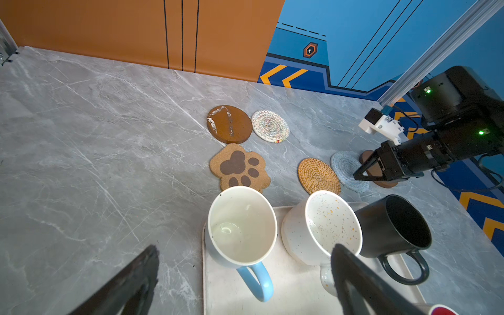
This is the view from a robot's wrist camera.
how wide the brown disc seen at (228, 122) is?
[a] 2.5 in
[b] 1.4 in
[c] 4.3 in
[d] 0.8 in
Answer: [c] 4.3 in
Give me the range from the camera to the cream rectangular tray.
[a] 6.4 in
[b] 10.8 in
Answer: [b] 10.8 in
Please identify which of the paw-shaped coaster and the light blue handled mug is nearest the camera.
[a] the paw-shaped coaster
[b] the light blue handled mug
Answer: [b] the light blue handled mug
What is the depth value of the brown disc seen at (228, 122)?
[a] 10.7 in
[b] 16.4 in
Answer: [b] 16.4 in
